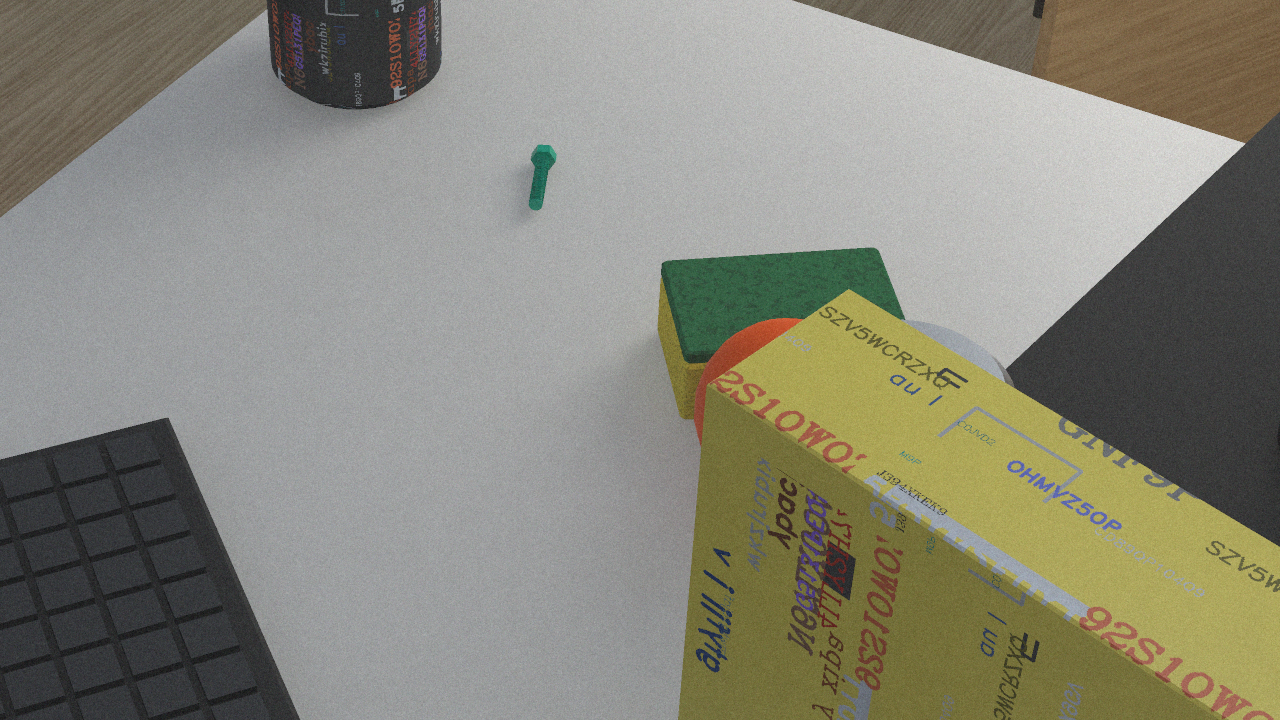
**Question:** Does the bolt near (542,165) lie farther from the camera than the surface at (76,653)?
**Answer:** yes

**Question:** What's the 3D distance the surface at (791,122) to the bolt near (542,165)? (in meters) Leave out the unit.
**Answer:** 0.120

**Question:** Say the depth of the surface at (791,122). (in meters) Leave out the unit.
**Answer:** 1.011

